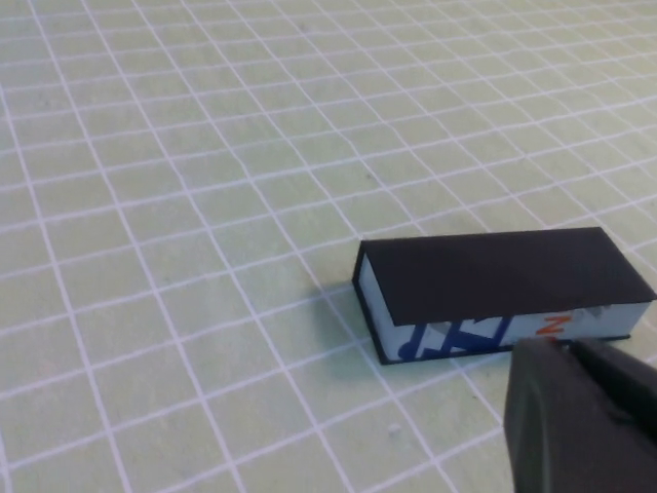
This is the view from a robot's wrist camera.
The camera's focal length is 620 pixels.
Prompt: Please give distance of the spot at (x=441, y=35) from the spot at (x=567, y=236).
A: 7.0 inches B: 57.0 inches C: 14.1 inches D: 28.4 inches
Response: C

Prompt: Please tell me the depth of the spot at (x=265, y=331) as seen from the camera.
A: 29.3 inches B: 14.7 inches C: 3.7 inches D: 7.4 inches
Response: B

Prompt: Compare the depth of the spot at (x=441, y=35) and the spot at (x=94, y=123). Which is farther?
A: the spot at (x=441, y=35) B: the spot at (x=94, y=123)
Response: A

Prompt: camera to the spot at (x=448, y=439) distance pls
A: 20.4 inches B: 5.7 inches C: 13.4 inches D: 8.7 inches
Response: C

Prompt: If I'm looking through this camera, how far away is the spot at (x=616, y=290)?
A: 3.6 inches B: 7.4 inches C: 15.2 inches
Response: C

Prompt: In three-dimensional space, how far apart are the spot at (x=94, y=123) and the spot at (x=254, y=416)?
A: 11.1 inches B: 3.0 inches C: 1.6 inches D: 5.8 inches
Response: A

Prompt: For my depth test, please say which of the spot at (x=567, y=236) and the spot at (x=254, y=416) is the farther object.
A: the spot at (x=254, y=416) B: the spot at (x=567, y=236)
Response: B

